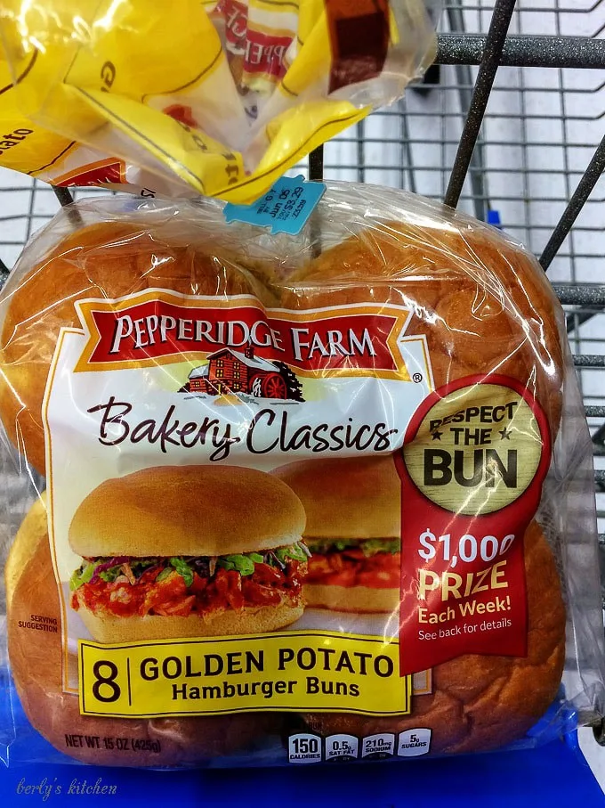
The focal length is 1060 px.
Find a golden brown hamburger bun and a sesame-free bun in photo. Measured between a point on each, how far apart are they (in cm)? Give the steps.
Golden brown hamburger bun: at (450, 299), depth: about 41.1 cm
Sesame-free bun in photo: at (65, 705), depth: about 39.6 cm
Difference across the image: about 21.1 cm
Depth difference = 41.1 - 39.6 = 1.5 cm
Distance = sqrt(difference across the image^2 + depth difference^2) = sqrt(21.1^2 + 1.5^2) = 21.2 cm
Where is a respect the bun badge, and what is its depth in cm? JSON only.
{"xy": [468, 518], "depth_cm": 39.7}
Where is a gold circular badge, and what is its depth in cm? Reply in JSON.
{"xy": [475, 450], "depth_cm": 39.9}
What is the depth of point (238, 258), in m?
0.429
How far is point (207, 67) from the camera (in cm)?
36.2
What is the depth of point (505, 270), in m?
0.423
